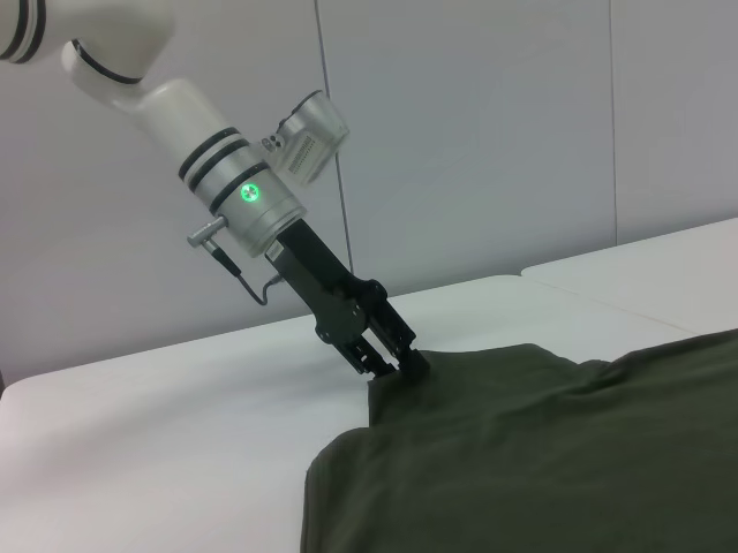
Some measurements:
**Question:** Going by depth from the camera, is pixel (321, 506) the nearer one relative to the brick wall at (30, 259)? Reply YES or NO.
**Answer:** not in view

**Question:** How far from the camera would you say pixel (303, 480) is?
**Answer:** approx. 47.2 centimetres

